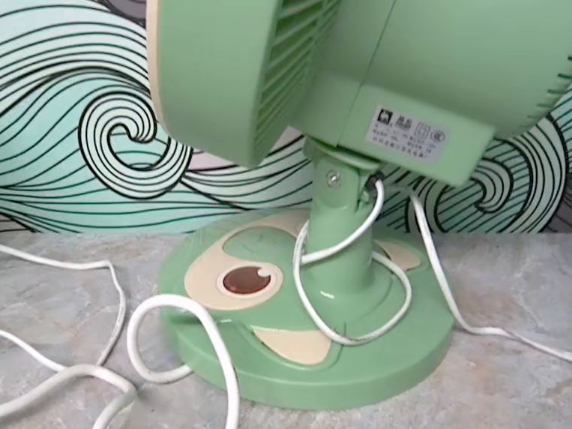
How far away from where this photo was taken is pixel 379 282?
1.218 feet

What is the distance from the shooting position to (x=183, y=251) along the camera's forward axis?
430 mm

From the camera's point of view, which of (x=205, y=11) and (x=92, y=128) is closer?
(x=205, y=11)

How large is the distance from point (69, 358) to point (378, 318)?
226 mm

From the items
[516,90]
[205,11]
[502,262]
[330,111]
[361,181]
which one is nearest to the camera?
[205,11]

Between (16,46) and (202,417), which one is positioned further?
(16,46)

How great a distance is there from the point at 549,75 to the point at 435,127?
0.056m

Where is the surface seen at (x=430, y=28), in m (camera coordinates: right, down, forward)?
(0.065, -0.077, 0.251)

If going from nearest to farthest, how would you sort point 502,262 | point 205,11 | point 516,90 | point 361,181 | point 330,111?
1. point 205,11
2. point 516,90
3. point 330,111
4. point 361,181
5. point 502,262

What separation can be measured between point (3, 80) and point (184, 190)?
195mm

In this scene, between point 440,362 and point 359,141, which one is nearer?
point 359,141

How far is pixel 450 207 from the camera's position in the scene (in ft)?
1.717

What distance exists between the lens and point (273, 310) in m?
0.340

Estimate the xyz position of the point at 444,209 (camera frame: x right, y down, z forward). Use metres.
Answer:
(0.157, -0.001, 0.524)

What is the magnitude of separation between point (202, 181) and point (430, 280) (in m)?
0.245

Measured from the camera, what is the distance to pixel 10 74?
0.484 m

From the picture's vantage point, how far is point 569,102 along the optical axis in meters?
0.487

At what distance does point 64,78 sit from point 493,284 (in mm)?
426

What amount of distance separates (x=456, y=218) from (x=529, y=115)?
0.882ft

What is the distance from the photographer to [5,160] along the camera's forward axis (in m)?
0.513

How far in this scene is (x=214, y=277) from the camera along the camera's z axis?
37.6cm

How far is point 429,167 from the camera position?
0.300 m

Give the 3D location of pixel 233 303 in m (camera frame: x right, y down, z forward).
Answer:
(-0.037, 0.059, 0.345)
